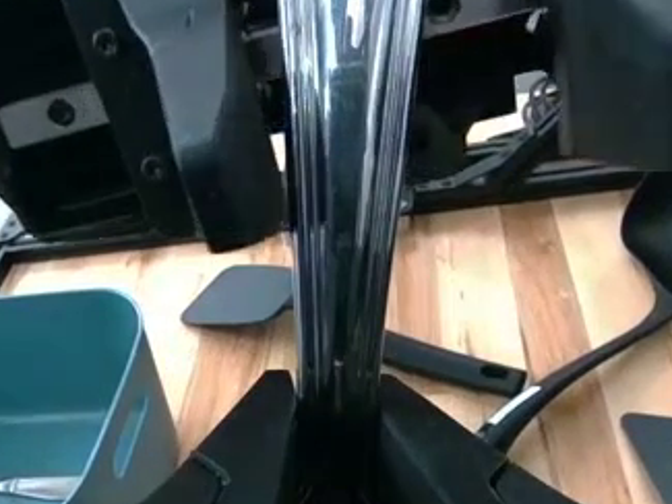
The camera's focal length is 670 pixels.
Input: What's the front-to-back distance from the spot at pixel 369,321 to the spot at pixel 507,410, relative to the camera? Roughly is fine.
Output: approximately 336 mm
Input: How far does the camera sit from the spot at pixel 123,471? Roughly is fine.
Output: approximately 356 mm
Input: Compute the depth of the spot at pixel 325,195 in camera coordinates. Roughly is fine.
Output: approximately 83 mm
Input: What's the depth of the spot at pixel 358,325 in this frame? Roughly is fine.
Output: approximately 88 mm
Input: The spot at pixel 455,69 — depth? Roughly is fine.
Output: approximately 155 mm
